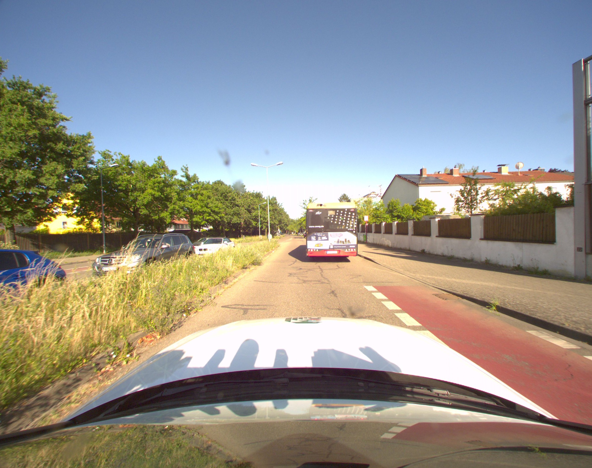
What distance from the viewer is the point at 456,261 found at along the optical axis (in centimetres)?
957

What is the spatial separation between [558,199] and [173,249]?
1394 centimetres

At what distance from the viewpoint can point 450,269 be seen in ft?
26.4

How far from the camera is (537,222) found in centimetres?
688

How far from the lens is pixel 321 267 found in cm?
978

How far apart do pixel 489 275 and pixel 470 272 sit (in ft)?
2.17

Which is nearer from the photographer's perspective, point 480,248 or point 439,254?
point 480,248

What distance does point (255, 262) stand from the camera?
10.3 meters

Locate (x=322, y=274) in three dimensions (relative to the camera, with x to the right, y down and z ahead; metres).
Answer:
(0.83, 1.53, 8.29)

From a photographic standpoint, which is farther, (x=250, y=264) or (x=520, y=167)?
(x=520, y=167)

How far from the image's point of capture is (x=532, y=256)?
6.97 metres

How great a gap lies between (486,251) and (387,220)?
445 inches

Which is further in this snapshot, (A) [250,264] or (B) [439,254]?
(B) [439,254]

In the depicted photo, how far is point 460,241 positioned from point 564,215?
420 cm

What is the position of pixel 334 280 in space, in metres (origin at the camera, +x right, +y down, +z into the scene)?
(1.09, 1.51, 7.07)

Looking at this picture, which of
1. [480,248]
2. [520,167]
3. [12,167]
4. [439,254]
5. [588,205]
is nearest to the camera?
[588,205]

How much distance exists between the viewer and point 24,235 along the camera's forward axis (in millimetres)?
17590

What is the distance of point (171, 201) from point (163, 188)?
1834mm

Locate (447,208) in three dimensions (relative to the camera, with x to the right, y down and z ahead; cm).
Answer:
(1533, -248, 2302)

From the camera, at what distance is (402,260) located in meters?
11.1

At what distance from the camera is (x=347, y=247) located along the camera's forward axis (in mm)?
10611

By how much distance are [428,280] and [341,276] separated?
2.68m

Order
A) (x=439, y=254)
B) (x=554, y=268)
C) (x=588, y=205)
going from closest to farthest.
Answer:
(x=588, y=205)
(x=554, y=268)
(x=439, y=254)
